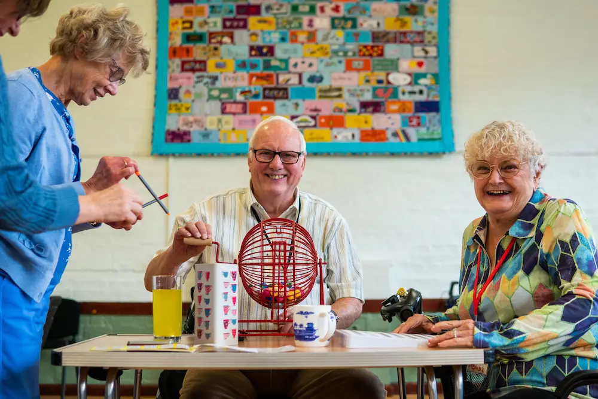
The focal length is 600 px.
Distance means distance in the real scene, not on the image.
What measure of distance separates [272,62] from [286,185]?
87.2 inches

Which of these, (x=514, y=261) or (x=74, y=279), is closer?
(x=514, y=261)

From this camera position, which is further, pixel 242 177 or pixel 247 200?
pixel 242 177

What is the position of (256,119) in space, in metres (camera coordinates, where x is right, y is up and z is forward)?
(-0.30, 0.57, 4.26)

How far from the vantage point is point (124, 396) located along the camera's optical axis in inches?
165

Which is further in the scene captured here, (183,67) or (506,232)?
(183,67)

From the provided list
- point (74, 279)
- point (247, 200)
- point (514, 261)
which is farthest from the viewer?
point (74, 279)

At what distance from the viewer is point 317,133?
4.26 metres

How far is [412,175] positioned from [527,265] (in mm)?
2518

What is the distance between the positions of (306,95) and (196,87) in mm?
795

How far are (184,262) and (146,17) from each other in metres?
2.77

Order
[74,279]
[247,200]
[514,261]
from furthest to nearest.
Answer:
[74,279] → [247,200] → [514,261]

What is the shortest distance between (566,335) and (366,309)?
2.55m

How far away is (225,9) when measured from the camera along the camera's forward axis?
434 centimetres

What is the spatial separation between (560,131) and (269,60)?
7.11 feet

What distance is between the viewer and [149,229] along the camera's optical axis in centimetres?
429

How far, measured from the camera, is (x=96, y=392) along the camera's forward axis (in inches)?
162

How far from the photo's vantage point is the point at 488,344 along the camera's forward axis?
1.52m

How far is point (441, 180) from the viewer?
4.31 m

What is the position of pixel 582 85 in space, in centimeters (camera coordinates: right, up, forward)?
(208, 84, 438)

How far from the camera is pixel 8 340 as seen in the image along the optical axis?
4.93ft

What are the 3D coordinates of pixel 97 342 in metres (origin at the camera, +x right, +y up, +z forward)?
(-0.54, -0.39, 1.61)

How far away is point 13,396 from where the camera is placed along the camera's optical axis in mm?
1501
